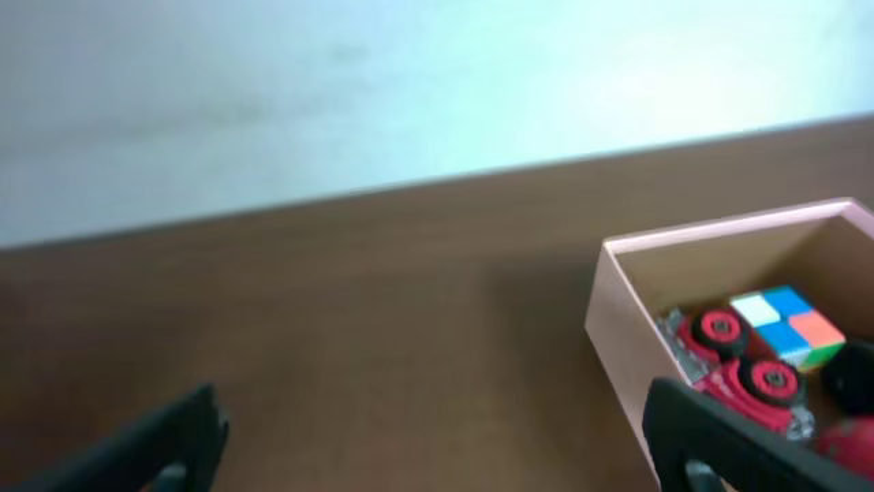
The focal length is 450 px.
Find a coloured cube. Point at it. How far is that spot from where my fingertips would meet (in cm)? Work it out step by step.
Where the fingertips would meet: at (433, 404), depth: about 9.5 cm
Coloured cube: at (809, 323), depth: about 31.1 cm
Ahead = object depth - fingertip depth = 31.1 - 9.5 = 21.6 cm
Right of the fingertips: about 26.5 cm
Down from the fingertips: about 2.0 cm
Distance = sqrt(ahead^2 + right^2 + down^2) = sqrt(21.6^2 + 26.5^2 + 2.0^2) = 34.2 cm
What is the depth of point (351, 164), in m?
0.553
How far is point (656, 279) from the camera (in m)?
0.351
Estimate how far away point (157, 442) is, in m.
0.074
